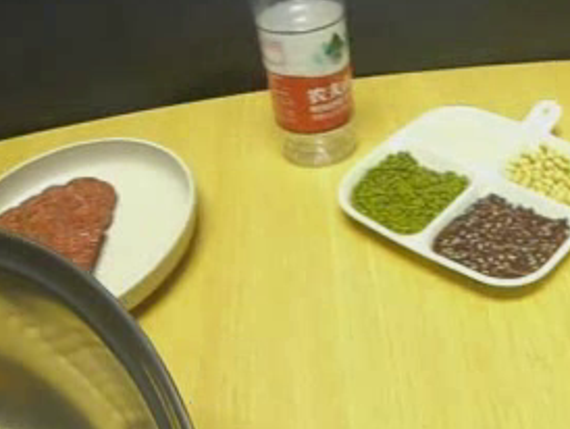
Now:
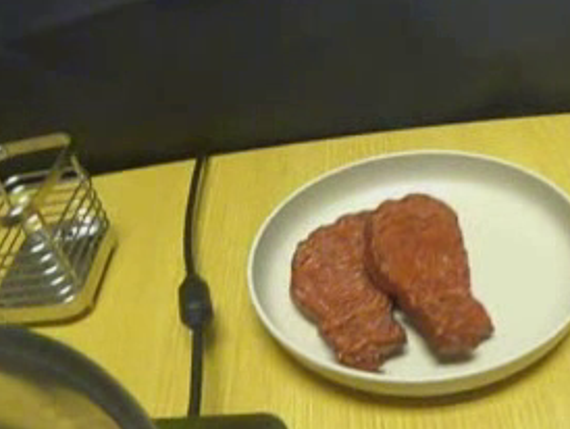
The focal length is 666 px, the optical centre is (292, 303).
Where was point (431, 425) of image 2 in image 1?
hidden
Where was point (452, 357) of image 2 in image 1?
hidden
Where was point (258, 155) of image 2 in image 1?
[5, 144]
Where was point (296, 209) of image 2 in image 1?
out of view
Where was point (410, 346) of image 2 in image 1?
hidden
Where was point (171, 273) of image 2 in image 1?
out of view
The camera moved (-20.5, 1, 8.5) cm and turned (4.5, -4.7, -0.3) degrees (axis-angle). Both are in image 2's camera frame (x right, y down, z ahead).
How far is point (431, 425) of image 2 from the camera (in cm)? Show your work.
In image 1: hidden, so can't triangulate
Estimated depth ≈ 32.6 cm
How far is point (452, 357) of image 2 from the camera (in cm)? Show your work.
In image 1: hidden, so can't triangulate
Estimated depth ≈ 35.1 cm
